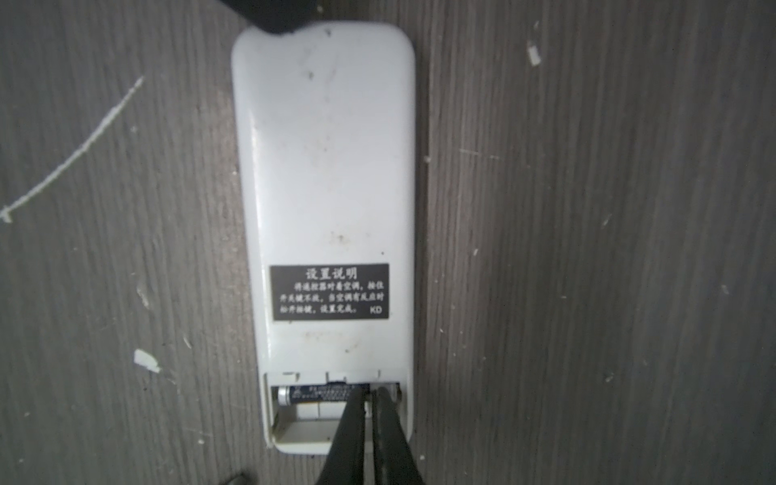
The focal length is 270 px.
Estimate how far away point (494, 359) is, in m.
0.110
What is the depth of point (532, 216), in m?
0.100
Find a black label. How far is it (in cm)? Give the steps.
Position in the image: (330, 292)
Opposite edges: (271, 293), (389, 291)
Apparent size = sqrt((389 - 271)**2 + (293 - 291)**2) = 118 px
Real size ~ 3.6 cm
Depth = focal length * real size / apparent size = 270 * 3.6 / 118 = 8.2 cm
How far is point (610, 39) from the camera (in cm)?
9.1
